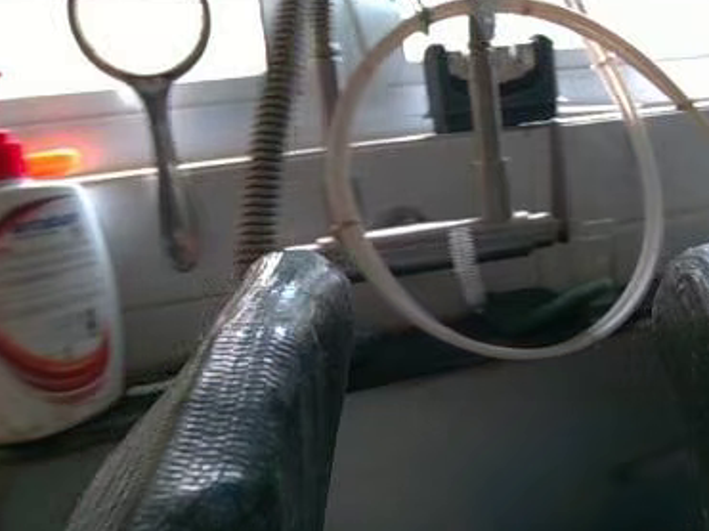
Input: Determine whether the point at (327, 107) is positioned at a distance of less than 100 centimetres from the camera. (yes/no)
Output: Yes.
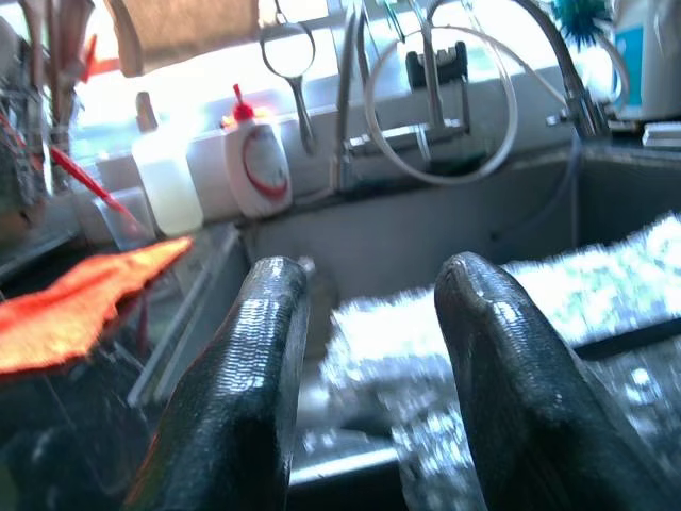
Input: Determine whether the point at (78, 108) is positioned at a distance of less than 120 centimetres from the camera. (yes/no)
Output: Yes.
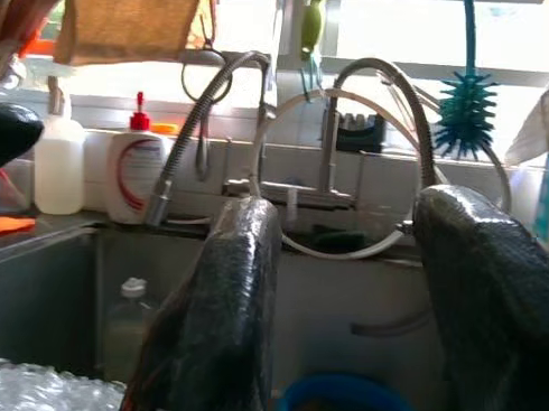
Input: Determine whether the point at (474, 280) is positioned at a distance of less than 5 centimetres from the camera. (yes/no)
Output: No.
